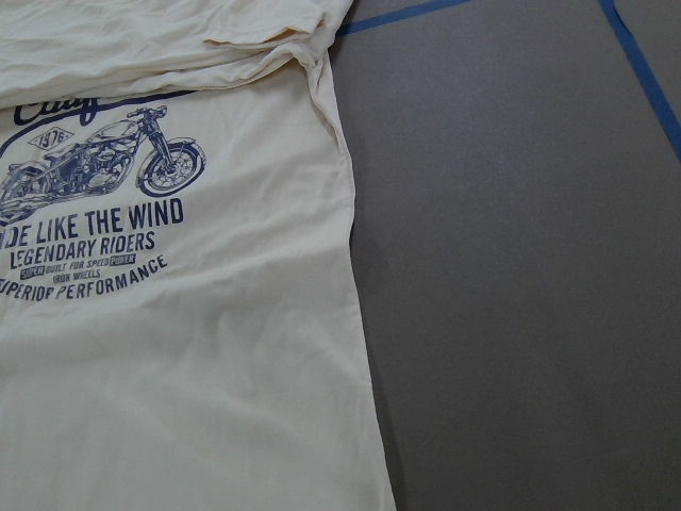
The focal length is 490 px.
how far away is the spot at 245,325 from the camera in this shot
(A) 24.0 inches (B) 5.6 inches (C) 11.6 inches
C
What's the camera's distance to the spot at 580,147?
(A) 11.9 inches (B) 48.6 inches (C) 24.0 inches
A
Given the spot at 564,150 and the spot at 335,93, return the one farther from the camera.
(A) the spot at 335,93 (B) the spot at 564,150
A
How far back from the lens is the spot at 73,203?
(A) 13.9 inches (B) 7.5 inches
A
